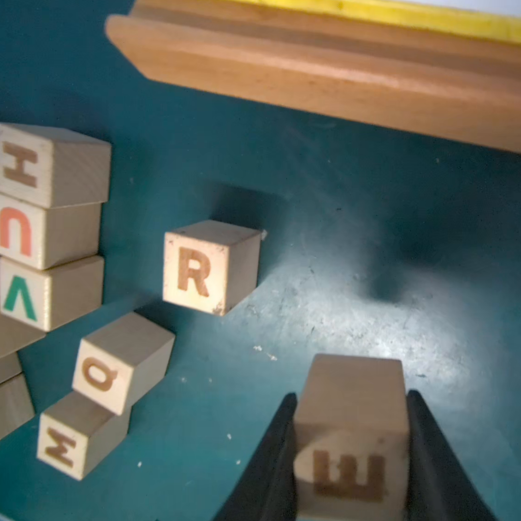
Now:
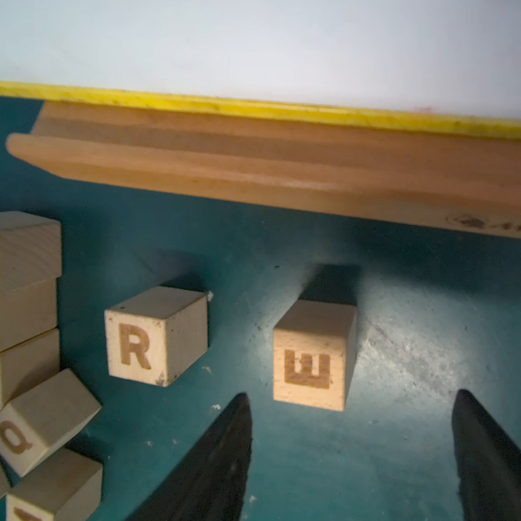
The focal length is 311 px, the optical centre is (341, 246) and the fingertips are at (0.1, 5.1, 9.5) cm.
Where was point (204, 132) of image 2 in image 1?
[322, 33]
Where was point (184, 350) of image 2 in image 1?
[239, 283]
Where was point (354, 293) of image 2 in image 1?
[414, 245]
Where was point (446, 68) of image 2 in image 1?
out of view
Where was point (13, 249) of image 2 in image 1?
[67, 163]
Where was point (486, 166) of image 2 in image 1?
out of view
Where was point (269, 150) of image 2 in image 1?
[399, 54]
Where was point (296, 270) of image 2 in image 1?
[359, 215]
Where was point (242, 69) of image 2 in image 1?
out of view
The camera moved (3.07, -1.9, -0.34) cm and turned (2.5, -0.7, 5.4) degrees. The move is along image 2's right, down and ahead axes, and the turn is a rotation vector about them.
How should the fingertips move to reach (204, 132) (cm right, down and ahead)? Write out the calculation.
In image 1: (322, 33)
Lens distortion: small
With the camera's turn undone = (322, 33) rotated by (-2.5, 0.7, -5.4) degrees = (308, 55)
Disparity in x = 308 - 204 = 104 px
Pixels from centre = 308 - 341 = -33 px
Depth = (focal length * move right - pixels from centre * move ahead) / disparity = (311 * 3.07 - (-33) * (-0.34)) / 104 = (954.77 - 11.22) / 104 = 943.55 / 104 = 9.1 cm
Right of the camera ~ -4.0 cm
Down from the camera ~ -3.1 cm
Offset = (right, down, depth) - fingertips = (-4.0, -3.1, 9.1) - (0.1, 5.1, 9.5) = (-4.1, -8.2, -0.4) cm
Between the fingers? no
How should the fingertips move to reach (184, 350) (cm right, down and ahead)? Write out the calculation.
In image 1: (239, 283)
Lens distortion: small
With the camera's turn undone = (239, 283) rotated by (-2.5, 0.7, -5.4) degrees = (247, 306)
Disparity in x = 247 - 184 = 63 px
Pixels from centre = 247 - 341 = -94 px
Depth = (focal length * move right - pixels from centre * move ahead) / disparity = (311 * 3.07 - (-94) * (-0.34)) / 63 = (954.77 - 31.96) / 63 = 922.81 / 63 = 14.6 cm
Right of the camera ~ -7.4 cm
Down from the camera ~ 4.6 cm
Offset = (right, down, depth) - fingertips = (-7.4, 4.6, 14.6) - (0.1, 5.1, 9.5) = (-7.5, -0.5, 5.1) cm
Between the fingers? no
